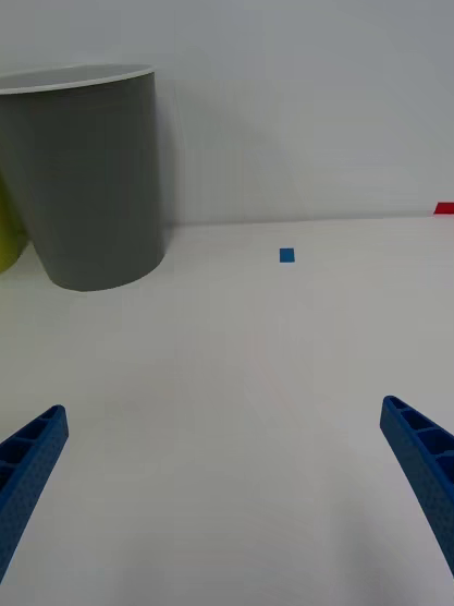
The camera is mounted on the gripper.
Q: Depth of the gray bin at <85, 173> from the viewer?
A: 42 centimeters.
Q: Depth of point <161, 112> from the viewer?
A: 56 centimeters.
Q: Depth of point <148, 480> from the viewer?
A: 30 centimeters.
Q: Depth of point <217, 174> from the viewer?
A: 61 centimeters.
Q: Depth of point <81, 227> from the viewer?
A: 46 centimeters.
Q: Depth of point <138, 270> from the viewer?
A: 52 centimeters.
